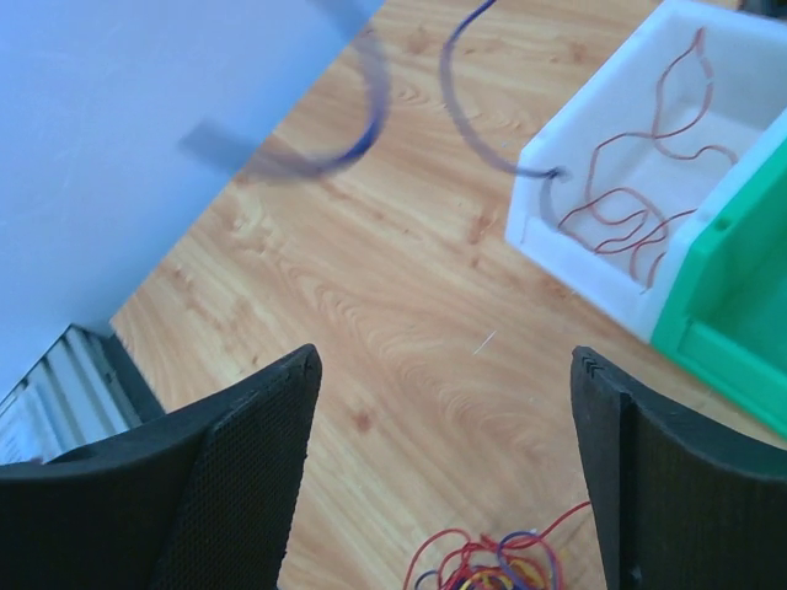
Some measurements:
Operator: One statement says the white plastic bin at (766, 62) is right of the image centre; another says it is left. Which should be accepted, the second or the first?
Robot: The first.
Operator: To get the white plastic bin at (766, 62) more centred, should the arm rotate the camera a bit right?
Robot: Yes.
